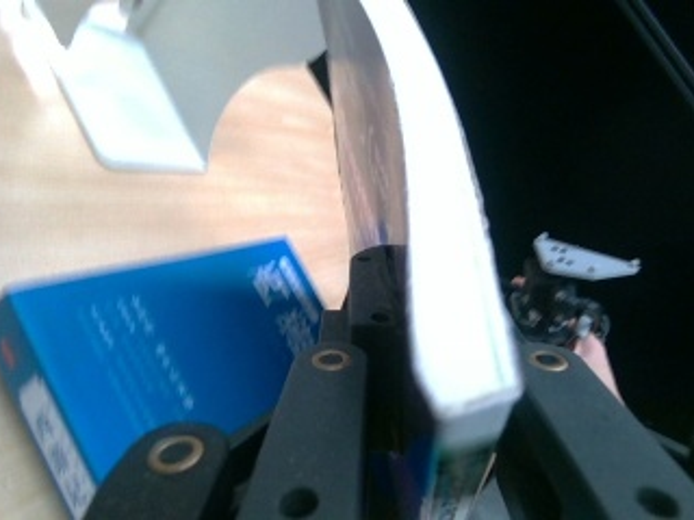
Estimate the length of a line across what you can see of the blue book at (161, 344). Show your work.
Real span ≈ 16.9 cm
Opposite edges: (23, 413), (304, 273)
Apparent span = sqrt((304 - 23)^2 + (413 - 273)^2) = 314 px
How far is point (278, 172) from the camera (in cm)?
44.6
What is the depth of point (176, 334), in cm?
21.8
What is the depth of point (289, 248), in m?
0.318
